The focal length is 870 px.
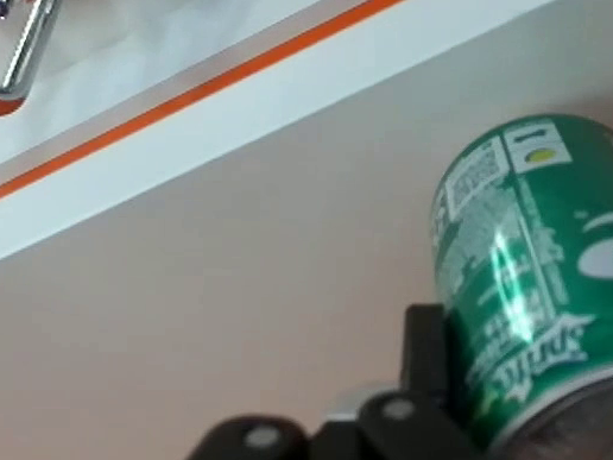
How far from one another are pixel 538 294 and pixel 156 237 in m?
0.12

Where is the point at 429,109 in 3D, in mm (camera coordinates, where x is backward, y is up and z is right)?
(-204, 28, 29)

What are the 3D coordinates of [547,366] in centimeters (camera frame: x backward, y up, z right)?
(-12.8, -2.1, 3.7)

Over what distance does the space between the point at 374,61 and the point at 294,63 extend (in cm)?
2.5

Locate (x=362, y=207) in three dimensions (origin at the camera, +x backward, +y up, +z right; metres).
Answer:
(-0.228, 0.006, 0.015)

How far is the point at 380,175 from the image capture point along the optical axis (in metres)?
0.22

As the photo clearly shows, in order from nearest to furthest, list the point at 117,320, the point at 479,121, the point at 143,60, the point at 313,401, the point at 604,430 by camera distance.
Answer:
the point at 604,430, the point at 479,121, the point at 117,320, the point at 313,401, the point at 143,60

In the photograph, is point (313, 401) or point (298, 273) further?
point (313, 401)

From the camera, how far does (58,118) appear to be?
770 mm

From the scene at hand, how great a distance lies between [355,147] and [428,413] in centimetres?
10.3

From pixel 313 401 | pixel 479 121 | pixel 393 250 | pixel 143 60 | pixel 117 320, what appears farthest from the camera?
pixel 143 60

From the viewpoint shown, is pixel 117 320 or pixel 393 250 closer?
pixel 393 250

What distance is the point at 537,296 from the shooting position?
14.0cm

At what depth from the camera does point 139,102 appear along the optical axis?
72.4 cm

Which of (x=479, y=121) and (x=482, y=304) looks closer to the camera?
(x=482, y=304)

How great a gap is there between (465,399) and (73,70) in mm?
724

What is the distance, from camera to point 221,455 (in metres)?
0.12

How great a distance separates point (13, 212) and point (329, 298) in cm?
8.9

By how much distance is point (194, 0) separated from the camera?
766mm

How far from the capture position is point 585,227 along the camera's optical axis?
0.15 meters

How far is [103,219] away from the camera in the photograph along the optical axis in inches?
9.09

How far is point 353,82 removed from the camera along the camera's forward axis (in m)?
0.20
